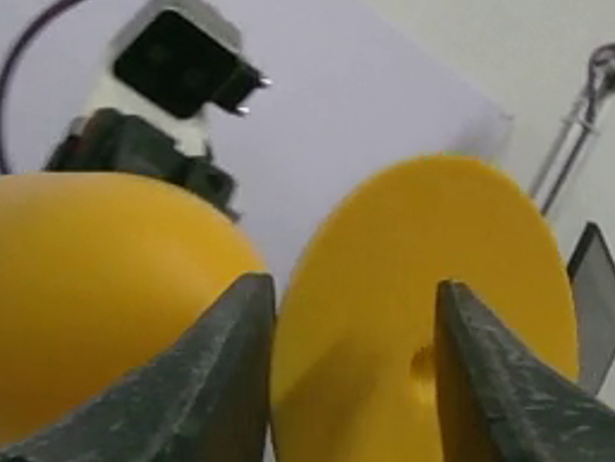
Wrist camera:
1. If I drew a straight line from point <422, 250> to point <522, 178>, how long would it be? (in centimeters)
approx. 100 cm
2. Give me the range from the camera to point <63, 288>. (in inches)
approx. 9 in
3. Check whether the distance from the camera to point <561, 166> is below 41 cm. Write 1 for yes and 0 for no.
0
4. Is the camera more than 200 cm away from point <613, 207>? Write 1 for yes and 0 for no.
0
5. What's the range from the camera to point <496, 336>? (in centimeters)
approx. 11 cm
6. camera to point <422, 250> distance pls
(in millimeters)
approx. 156 mm
